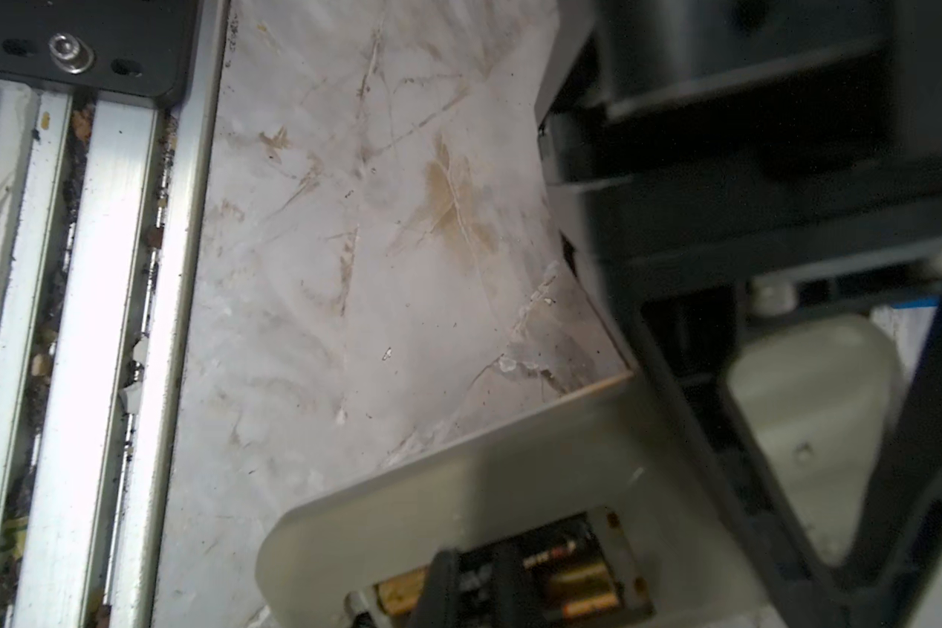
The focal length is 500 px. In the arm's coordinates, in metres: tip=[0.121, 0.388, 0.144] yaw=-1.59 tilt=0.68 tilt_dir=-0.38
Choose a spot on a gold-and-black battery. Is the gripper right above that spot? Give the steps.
Gold-and-black battery: at (583, 593)
Going straight down, the gripper lands at: (390, 463)
Gap right in the picture ~ 0.021 m
Gap up in the picture ~ -0.004 m
Picture right, in the arm's axes = (cos(yaw), sin(yaw)) = (cos(-1.59), sin(-1.59)) = (-0.019, -1.000)
Picture up, in the arm's axes = (-sin(yaw), cos(yaw)) = (1.000, -0.019)
Move = gap right * picture right + gap up * picture up = 0.021 * (-0.019, -1.000) + (-0.004) * (1.000, -0.019) = (-0.004, -0.021) m
Goal = tip + move = (0.121, 0.388) + (-0.004, -0.021) = (0.117, 0.367) m
Length of the move = sqrt((-0.004)**2 + (-0.021)**2) = 0.021 m
Lined up (within 0.02 m)? 0.021 >= 0.02, so no
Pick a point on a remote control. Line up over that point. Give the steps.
Remote control: at (472, 489)
Going straight down, the gripper lands at: (390, 463)
Gap right in the picture ~ 0.000 m
Gap up in the picture ~ 0.015 m (as if seen from straight overhead; perspective puts the point's pixel below the landing spot)
Picture right, in the arm's axes = (cos(yaw), sin(yaw)) = (cos(-1.59), sin(-1.59)) = (-0.019, -1.000)
Picture up, in the arm's axes = (-sin(yaw), cos(yaw)) = (1.000, -0.019)
Move = gap right * picture right + gap up * picture up = 0.000 * (-0.019, -1.000) + 0.015 * (1.000, -0.019) = (0.015, 0.000) m
Goal = tip + move = (0.121, 0.388) + (0.015, 0.000) = (0.136, 0.388) m
Length of the move = sqrt(0.015**2 + 0.000**2) = 0.015 m
Already lined up (within 0.02 m)? 0.015 < 0.02, so yes
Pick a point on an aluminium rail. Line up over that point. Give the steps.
Aluminium rail: at (115, 311)
Going straight down, the gripper lands at: (390, 463)
Gap right in the picture ~ -0.108 m
Gap up in the picture ~ 0.059 m
Picture right, in the arm's axes = (cos(yaw), sin(yaw)) = (cos(-1.59), sin(-1.59)) = (-0.019, -1.000)
Picture up, in the arm's axes = (-sin(yaw), cos(yaw)) = (1.000, -0.019)
Move = gap right * picture right + gap up * picture up = -0.108 * (-0.019, -1.000) + 0.059 * (1.000, -0.019) = (0.061, 0.107) m
Goal = tip + move = (0.121, 0.388) + (0.061, 0.107) = (0.182, 0.495) m
Length of the move = sqrt(0.061**2 + 0.107**2) = 0.123 m
Already lined up (within 0.02 m)? 0.123 >= 0.02, so no
